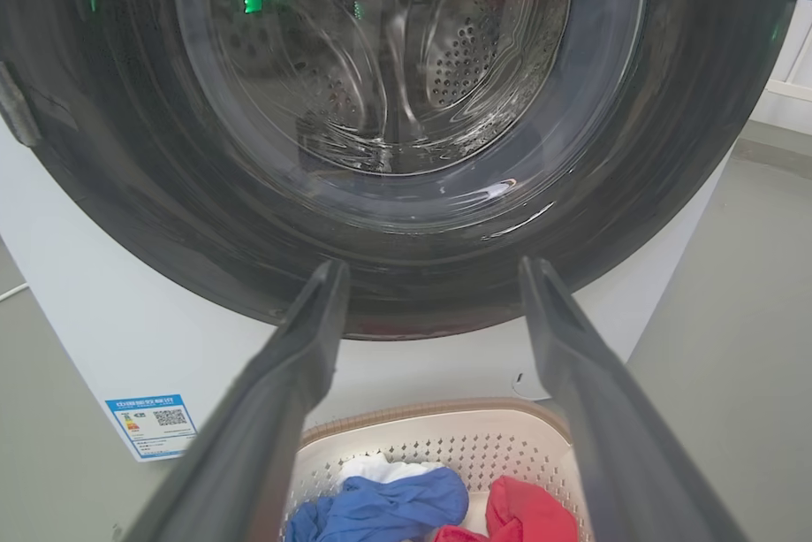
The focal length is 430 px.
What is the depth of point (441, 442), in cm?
45.5
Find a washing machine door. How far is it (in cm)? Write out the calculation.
Position in the image: (156, 202)
Edges: (17, 138), (737, 138)
Span in pixels = 737 − 17 = 720 px
Actual span ≈ 47.7 cm
Depth = focal length × actual span ÷ span in pixels = 430 × 47.7 ÷ 720 = 28.5 cm
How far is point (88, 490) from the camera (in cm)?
46.8
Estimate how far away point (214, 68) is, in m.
0.284
